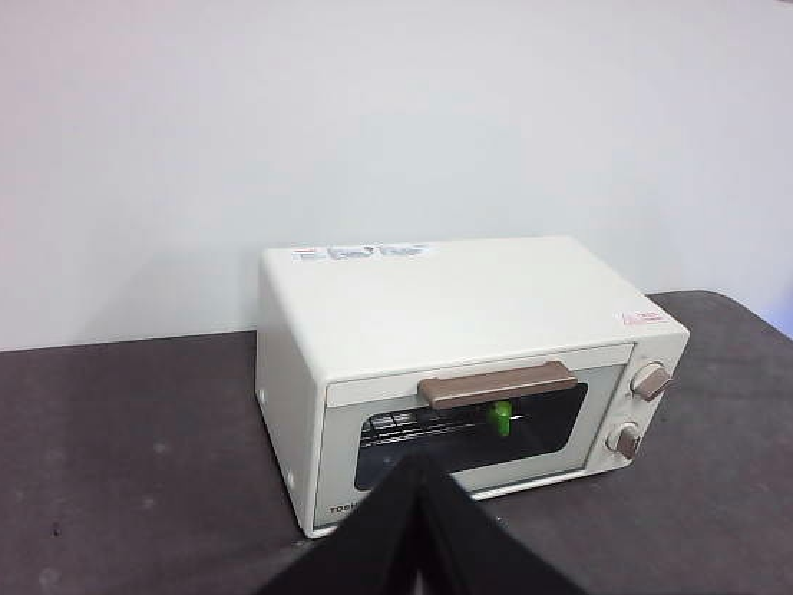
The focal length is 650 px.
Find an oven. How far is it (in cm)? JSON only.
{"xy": [463, 307], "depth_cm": 58.5}
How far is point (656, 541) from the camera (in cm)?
66.2
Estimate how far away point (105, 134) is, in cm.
68.1
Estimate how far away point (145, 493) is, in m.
0.621
